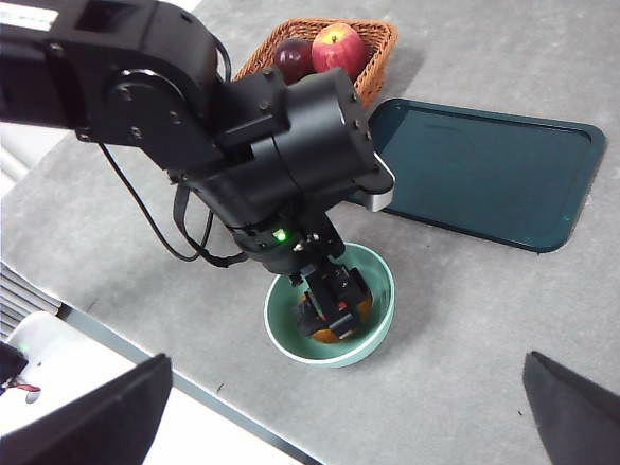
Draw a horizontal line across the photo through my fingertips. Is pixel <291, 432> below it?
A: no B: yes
B

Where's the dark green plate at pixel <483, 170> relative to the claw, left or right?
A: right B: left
A

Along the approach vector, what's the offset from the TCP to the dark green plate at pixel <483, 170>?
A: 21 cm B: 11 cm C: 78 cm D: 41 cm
D

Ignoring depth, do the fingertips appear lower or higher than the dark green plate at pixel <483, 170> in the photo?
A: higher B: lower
B

